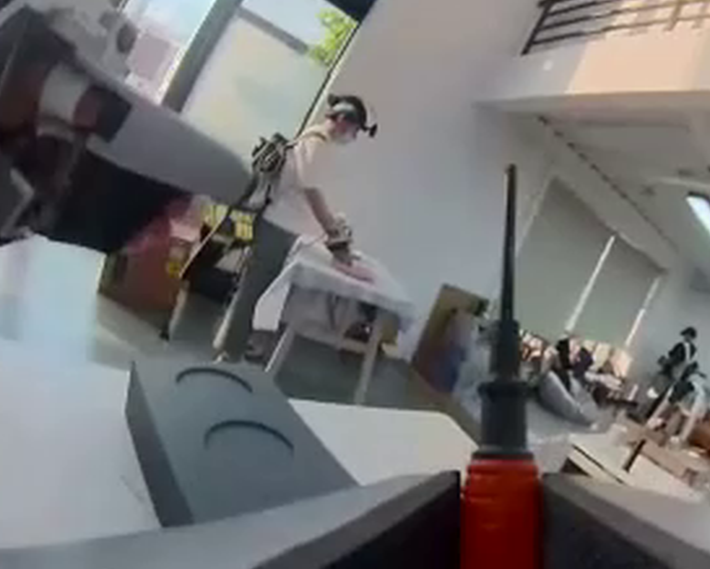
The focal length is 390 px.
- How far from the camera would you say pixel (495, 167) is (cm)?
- approx. 365.9 cm
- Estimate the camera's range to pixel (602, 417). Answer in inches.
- approx. 183.7 in
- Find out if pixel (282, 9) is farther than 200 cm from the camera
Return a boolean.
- true
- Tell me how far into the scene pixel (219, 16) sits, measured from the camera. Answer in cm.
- approx. 283.6 cm
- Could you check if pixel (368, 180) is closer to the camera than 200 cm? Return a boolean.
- false
